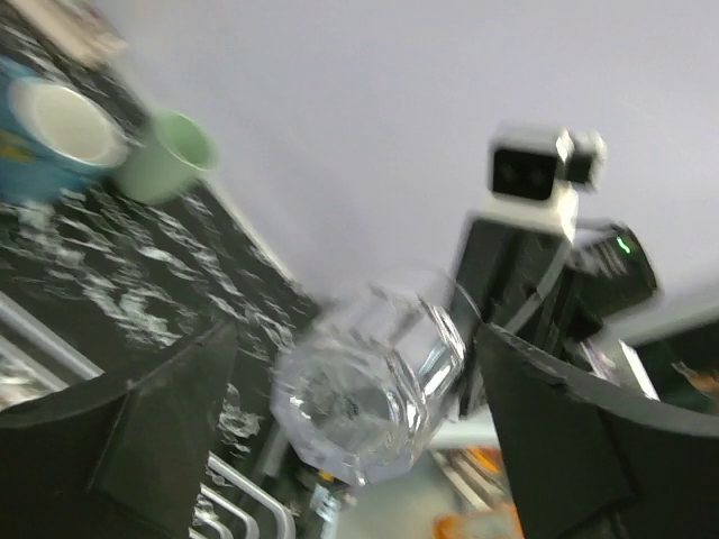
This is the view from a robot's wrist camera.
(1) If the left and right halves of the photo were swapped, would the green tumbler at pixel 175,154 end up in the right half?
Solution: yes
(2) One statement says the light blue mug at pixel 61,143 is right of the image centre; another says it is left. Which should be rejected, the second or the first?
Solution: the first
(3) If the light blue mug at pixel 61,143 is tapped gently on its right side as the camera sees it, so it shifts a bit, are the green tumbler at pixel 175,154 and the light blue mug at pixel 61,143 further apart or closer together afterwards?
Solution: further apart
